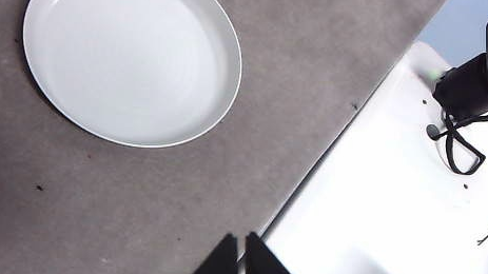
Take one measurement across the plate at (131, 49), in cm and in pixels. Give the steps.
True size: about 18.8 cm
Opposite edges: (29, 2), (235, 97)
Size in pixels = sqrt((235 - 29)^2 + (97 - 2)^2) = 227 px
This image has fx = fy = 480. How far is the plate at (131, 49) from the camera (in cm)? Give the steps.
Depth = focal length * true size / size in pixels = 480 * 18.8 / 227 = 39.8 cm
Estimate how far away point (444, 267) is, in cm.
48.9
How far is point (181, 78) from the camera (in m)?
0.43
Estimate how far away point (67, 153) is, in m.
0.37
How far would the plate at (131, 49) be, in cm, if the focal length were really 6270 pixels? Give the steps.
Depth = focal length * true size / size in pixels = 6270 * 18.8 / 227 = 519.3 cm
